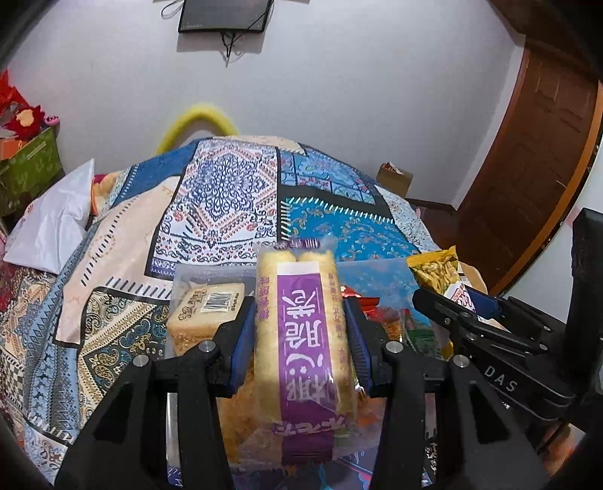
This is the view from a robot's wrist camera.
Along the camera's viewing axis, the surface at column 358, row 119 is 117 cm out.
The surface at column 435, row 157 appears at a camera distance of 145 cm.
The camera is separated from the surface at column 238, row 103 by 97 cm.
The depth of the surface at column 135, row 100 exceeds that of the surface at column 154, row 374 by 71 cm.
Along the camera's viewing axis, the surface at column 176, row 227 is 27 cm out.
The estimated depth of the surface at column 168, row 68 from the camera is 73 cm.
